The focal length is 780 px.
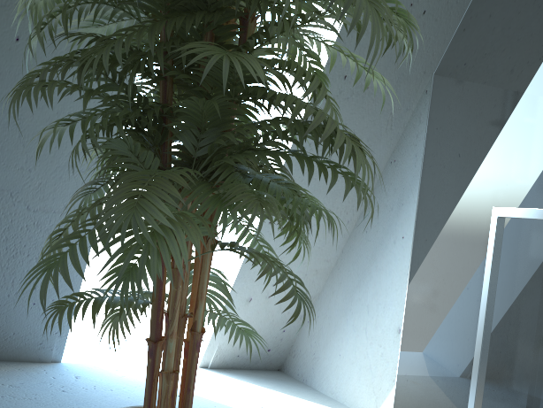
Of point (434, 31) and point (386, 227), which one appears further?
point (386, 227)

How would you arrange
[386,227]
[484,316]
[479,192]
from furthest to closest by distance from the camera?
[386,227] → [479,192] → [484,316]

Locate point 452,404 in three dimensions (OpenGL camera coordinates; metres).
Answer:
(0.62, -0.69, -2.69)

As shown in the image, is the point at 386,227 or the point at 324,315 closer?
the point at 386,227

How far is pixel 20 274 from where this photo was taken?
3.11 meters

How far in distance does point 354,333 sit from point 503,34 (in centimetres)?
135

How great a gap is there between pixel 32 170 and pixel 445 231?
1509 millimetres

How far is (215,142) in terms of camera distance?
5.14 ft

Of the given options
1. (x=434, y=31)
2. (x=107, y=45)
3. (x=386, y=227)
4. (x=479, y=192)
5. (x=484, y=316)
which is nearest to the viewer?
(x=107, y=45)

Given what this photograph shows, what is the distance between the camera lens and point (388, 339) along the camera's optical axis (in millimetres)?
3087

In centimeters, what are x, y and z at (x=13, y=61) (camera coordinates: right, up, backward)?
(-84, 47, -255)

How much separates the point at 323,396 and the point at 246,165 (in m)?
2.13

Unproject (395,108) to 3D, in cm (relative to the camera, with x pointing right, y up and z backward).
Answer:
(48, 37, -309)

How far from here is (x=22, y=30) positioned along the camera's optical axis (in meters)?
2.50

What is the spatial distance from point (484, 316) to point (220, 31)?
1.24 metres

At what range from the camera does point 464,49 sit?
2.87 m

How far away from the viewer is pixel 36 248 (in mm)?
3049

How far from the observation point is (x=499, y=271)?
256cm

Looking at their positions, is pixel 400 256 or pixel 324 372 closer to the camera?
pixel 400 256

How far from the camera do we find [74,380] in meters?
3.18

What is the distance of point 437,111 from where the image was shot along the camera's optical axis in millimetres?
2979

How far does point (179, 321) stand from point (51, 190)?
1354 mm

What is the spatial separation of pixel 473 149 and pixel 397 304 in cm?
68
